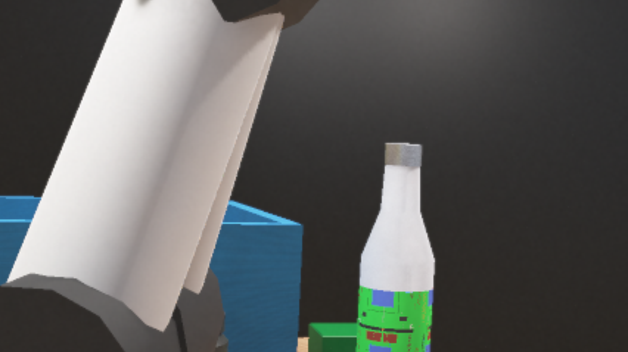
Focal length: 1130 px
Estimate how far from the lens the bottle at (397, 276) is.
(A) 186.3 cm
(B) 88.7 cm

B

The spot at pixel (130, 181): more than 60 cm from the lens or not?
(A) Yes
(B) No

B

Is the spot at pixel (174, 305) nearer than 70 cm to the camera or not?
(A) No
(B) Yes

B

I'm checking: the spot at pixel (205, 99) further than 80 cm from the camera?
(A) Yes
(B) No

B

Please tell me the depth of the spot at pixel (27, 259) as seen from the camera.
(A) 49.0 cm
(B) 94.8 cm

A

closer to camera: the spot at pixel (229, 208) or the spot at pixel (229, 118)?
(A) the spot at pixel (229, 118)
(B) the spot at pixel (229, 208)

A

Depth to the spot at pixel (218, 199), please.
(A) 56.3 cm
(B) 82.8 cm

A

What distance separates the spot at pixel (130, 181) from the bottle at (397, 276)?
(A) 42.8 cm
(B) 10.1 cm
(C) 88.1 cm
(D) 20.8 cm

A

